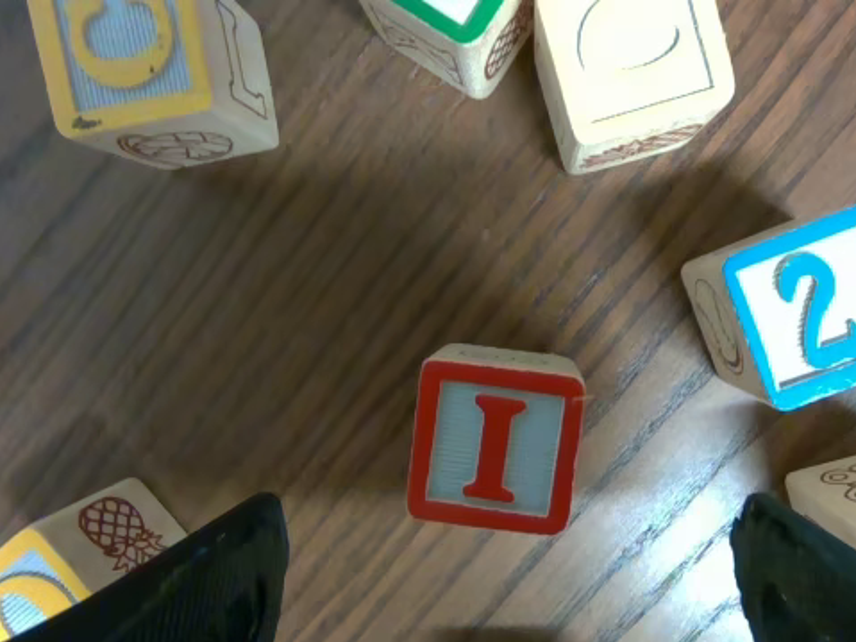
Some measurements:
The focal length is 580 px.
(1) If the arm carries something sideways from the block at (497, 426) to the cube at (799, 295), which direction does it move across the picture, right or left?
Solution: right
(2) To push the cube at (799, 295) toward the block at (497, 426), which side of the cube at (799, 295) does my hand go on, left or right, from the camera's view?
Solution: right
